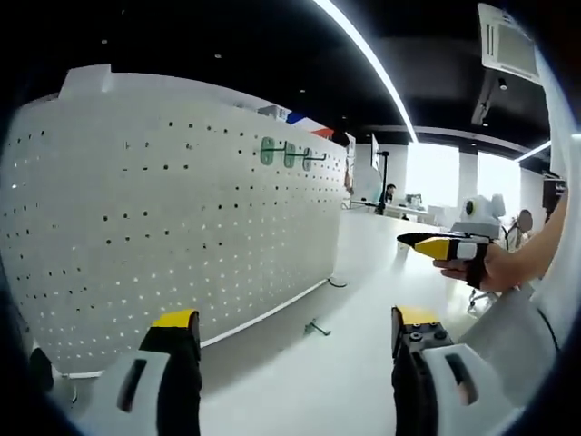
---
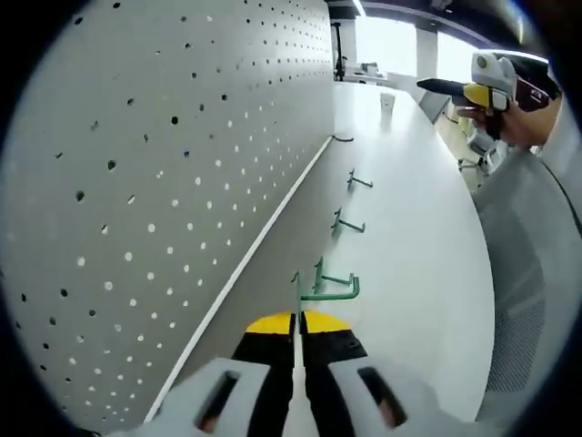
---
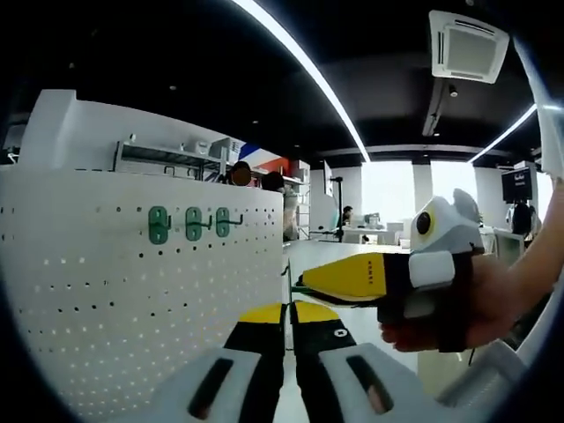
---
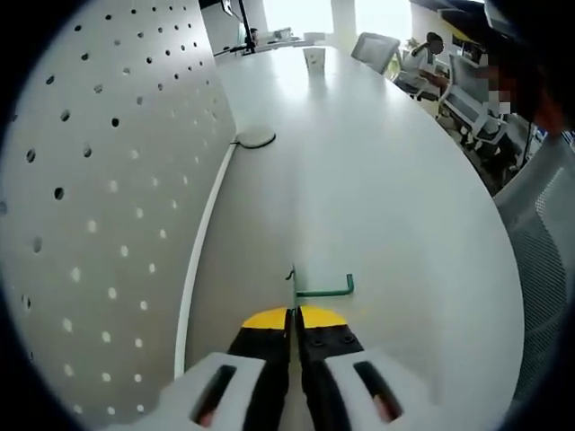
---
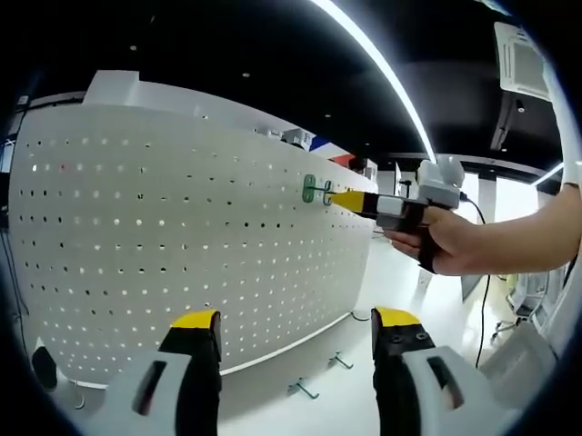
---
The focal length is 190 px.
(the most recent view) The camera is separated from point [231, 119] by 248.2 cm.
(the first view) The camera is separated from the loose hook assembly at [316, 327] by 32.9 cm.
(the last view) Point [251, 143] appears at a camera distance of 21.7 cm.
